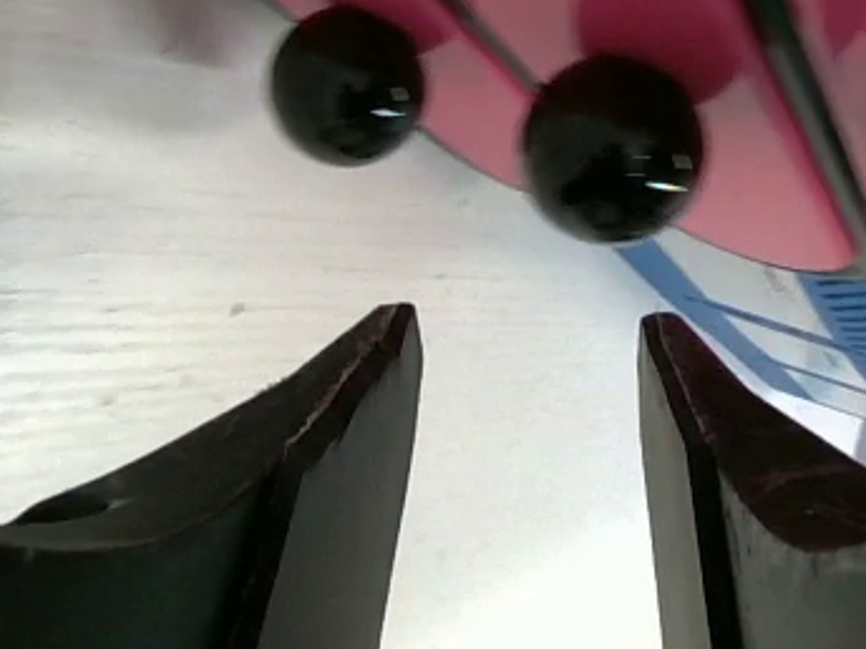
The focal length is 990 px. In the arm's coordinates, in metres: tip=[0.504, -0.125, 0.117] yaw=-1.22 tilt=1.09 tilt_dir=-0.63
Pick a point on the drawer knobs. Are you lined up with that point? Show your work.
Drawer knobs: pixel (610, 144)
Going straight down, the gripper lands at: (141, 214)
Gap right in the image ~ 0.003 m
Gap up in the image ~ 0.030 m
Image right, in the arm's axes = (cos(yaw), sin(yaw)) = (cos(-1.22), sin(-1.22)) = (0.344, -0.939)
Image up, in the arm's axes = (-sin(yaw), cos(yaw)) = (0.939, 0.344)
Move = gap right * image right + gap up * image up = 0.003 * (0.344, -0.939) + 0.030 * (0.939, 0.344) = (0.029, 0.008) m
New position = tip + move = (0.504, -0.125) + (0.029, 0.008) = (0.533, -0.117) m
Distance to move = sqrt(0.029**2 + 0.008**2) = 0.030 m
Lined up (within 0.02 m)? 0.030 >= 0.02, so no
